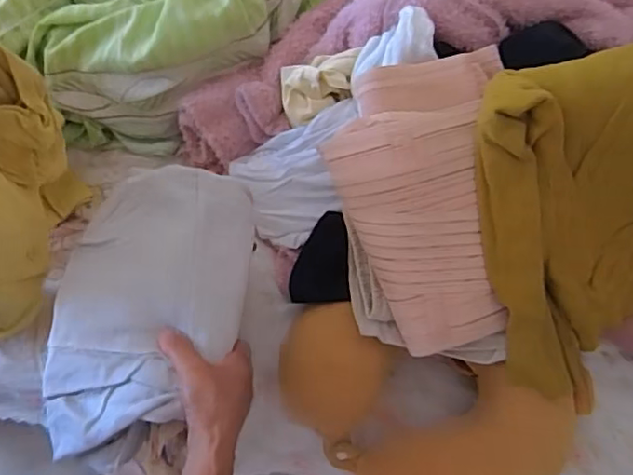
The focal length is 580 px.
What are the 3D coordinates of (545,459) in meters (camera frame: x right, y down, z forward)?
(0.214, 0.208, 0.553)

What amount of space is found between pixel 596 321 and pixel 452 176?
0.703 ft

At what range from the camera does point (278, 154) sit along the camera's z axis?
0.69 metres

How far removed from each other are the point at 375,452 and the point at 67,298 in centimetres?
33.7

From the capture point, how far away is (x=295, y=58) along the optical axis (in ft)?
2.31

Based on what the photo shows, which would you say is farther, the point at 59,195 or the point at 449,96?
the point at 59,195

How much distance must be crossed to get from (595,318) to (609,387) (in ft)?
0.40

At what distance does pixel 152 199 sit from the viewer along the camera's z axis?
565 millimetres

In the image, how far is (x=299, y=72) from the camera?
649 millimetres

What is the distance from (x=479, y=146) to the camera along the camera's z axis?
1.804 ft

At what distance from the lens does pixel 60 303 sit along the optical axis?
539 millimetres

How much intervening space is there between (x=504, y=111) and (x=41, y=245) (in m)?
0.48

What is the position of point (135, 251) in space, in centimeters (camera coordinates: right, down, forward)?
(-17.0, 1.4, 54.6)

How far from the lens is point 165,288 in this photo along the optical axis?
52.5 centimetres

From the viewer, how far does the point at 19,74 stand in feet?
1.81

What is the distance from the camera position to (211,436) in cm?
43.0

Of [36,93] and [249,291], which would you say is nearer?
[36,93]

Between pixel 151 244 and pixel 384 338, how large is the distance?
0.25 meters

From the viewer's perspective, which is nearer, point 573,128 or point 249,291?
point 573,128

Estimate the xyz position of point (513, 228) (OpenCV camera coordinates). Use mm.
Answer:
(182, -8, 545)

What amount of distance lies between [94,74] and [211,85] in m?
0.15
